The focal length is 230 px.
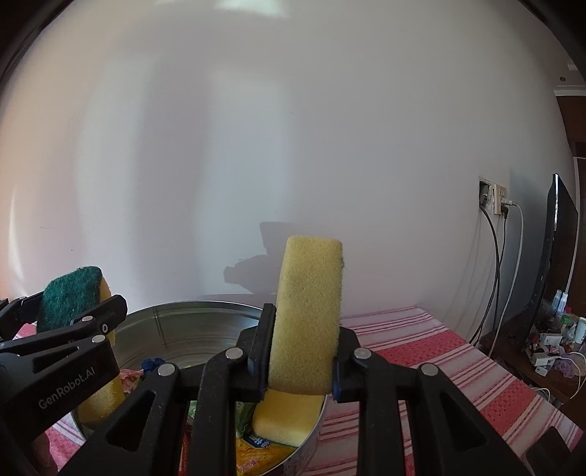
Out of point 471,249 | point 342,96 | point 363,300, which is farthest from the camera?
point 471,249

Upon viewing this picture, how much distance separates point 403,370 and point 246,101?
1.476 feet

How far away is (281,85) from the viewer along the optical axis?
351 millimetres

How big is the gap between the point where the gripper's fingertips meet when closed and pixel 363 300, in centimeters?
42.9

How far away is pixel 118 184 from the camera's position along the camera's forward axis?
1.062 feet

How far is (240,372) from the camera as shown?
0.074 meters

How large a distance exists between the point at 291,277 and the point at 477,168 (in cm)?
78.8

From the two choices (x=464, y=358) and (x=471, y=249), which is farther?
(x=471, y=249)

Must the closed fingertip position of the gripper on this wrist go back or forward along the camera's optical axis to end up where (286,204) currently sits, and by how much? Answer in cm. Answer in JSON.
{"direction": "forward", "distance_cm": 28.9}

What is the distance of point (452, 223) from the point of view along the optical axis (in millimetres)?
544

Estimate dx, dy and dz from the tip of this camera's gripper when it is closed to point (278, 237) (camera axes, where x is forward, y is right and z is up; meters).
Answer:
(0.302, -0.033, 0.071)

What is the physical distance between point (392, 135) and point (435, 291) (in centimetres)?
46.0

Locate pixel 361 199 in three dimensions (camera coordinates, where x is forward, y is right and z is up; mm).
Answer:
(453, 139, 118)

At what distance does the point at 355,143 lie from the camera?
1.372ft

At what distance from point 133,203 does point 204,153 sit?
168 mm

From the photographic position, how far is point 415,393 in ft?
0.205

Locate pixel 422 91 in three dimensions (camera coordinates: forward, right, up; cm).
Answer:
(41.5, 33.8, 43.7)

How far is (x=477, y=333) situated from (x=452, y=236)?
56.9 cm

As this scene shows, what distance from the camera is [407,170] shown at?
1.521ft

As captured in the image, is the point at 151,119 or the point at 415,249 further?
the point at 415,249

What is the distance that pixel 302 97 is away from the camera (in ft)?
1.206

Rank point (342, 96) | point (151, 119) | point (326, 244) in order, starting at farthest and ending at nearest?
1. point (342, 96)
2. point (151, 119)
3. point (326, 244)

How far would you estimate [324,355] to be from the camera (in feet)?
0.265

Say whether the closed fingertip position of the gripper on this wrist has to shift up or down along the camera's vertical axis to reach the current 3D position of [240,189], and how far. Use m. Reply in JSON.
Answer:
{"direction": "up", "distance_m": 0.156}

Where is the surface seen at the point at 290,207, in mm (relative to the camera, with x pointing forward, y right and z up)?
(422, -9, 91)

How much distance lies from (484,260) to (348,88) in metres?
0.755
